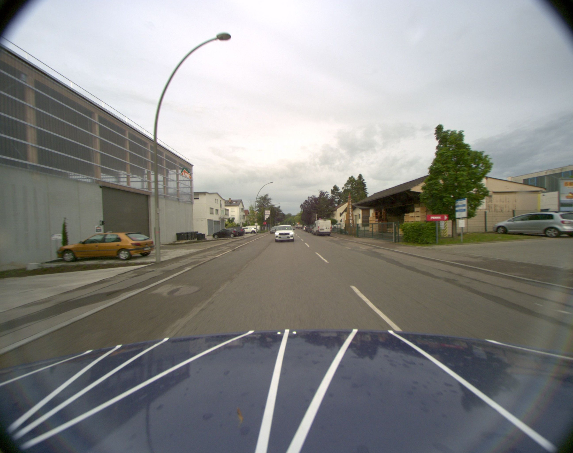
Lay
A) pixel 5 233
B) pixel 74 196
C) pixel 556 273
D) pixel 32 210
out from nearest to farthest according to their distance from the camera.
pixel 556 273
pixel 5 233
pixel 32 210
pixel 74 196

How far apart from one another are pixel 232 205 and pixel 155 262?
70458 mm

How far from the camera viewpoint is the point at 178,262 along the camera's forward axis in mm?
9957

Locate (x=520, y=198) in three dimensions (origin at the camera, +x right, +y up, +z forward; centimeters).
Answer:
(2490, 322, 2151)

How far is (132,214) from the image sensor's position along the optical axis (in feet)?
69.3

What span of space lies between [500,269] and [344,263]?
5.58 meters

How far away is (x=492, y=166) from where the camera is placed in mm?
12901

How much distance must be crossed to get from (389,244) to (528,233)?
8320mm

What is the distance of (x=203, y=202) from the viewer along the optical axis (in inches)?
1730

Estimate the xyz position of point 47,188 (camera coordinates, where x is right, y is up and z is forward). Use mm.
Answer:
(-15989, 2691, 13397)

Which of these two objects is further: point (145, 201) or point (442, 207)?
point (145, 201)

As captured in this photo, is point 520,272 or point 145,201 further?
point 145,201

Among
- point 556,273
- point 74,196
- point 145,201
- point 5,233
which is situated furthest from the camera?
point 145,201

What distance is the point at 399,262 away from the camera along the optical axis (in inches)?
377

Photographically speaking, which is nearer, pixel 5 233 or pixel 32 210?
pixel 5 233

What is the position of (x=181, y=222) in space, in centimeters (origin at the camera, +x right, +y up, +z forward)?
(-1610, 99, 3063)

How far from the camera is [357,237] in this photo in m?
25.8

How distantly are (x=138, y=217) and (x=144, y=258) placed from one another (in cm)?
1402

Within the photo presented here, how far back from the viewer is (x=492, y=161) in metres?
13.1

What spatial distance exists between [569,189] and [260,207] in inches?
2720

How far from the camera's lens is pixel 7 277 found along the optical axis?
905cm

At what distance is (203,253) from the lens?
13153mm

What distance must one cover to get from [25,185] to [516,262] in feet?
85.1
